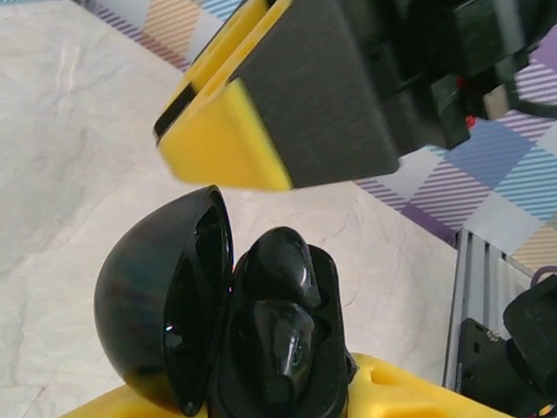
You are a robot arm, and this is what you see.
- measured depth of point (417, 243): 637 mm
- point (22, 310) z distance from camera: 333 mm
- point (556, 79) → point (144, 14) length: 630 mm
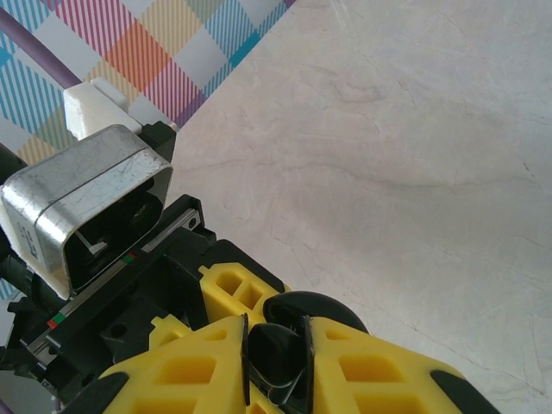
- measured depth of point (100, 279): 140 mm
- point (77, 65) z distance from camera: 554 mm
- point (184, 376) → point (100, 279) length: 88 mm
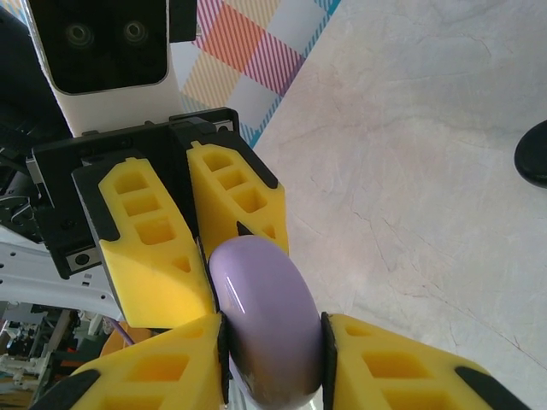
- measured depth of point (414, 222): 304 mm
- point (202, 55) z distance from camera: 614 mm
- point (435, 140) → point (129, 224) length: 298 mm
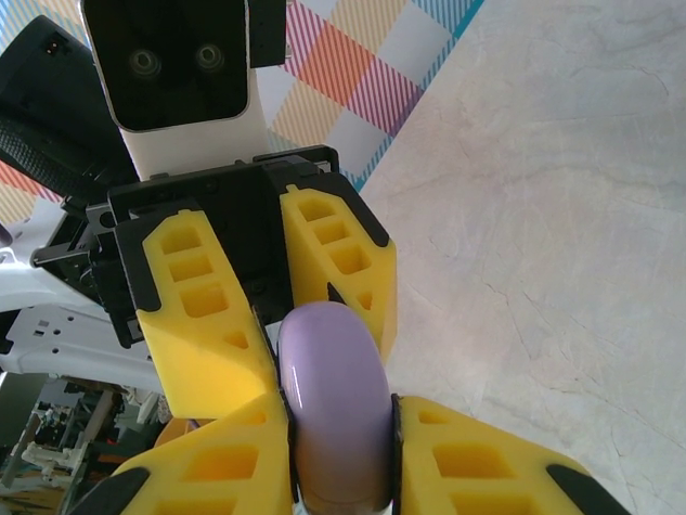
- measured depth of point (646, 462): 232 mm
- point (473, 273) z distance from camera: 399 mm
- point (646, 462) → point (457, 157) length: 346 mm
